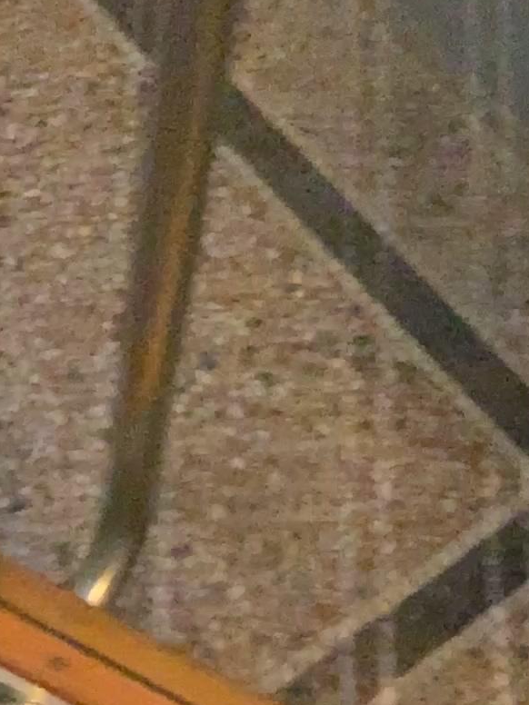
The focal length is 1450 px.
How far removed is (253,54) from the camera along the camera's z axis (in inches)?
63.2

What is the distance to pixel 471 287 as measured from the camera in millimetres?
1465

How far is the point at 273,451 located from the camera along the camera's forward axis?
134 centimetres

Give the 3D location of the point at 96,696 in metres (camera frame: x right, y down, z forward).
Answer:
(-0.09, 0.18, 0.75)

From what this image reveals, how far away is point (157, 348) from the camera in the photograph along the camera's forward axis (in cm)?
70

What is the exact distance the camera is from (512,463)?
1364 millimetres

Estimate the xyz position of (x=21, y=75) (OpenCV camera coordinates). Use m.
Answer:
(-0.26, -0.29, 1.55)

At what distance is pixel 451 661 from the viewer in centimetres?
125

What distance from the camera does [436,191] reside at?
1.53 m

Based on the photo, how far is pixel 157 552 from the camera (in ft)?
4.15

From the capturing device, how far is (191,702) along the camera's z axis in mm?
749
